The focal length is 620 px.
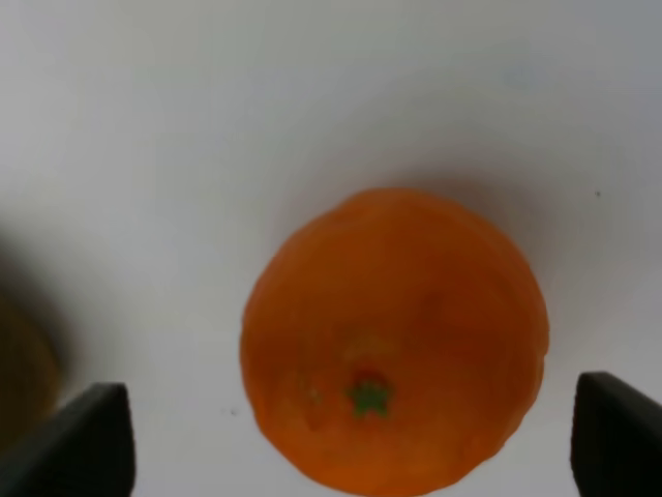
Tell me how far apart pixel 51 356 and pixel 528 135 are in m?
0.153

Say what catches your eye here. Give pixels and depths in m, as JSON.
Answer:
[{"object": "orange", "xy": [395, 337], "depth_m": 0.130}]

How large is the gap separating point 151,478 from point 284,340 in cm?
11.1

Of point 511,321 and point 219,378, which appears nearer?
point 511,321

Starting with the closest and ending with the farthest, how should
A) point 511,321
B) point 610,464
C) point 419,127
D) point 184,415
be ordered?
1. point 610,464
2. point 511,321
3. point 419,127
4. point 184,415

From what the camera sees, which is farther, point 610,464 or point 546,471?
point 546,471

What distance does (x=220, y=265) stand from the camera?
0.185m

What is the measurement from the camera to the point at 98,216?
0.183 m

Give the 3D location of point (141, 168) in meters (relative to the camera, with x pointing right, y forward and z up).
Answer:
(-0.053, 0.178, 0.024)

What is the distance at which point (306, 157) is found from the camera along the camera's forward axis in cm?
17.2

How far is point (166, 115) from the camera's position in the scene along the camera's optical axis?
17.3 cm

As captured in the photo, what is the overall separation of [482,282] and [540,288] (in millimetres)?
46

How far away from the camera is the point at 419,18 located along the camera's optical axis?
0.159 m

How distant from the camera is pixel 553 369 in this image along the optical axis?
18.4cm

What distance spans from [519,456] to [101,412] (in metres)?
0.136

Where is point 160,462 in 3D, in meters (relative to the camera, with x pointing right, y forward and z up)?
(-0.057, 0.212, -0.070)

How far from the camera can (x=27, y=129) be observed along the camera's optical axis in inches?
6.98

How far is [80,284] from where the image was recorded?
0.626ft
